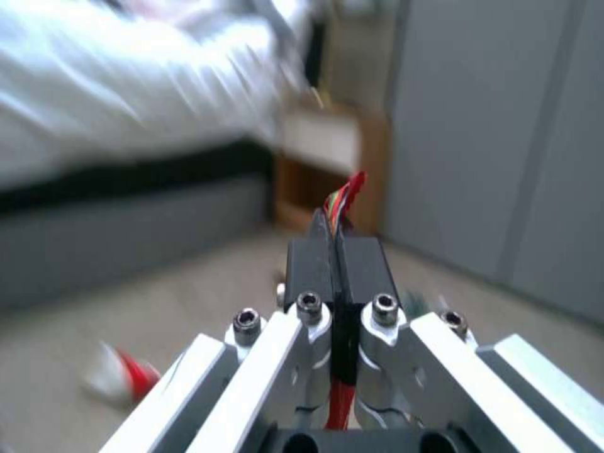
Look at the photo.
Find the distance between pixel (438, 294) and the camera. [centimeters] Number only.
115.4
How far from the camera would you say pixel (406, 252) is? [centimeters] Number only.
147.2
Give me the range from the camera to pixel (569, 260). [centimeters] Number only.
111.0
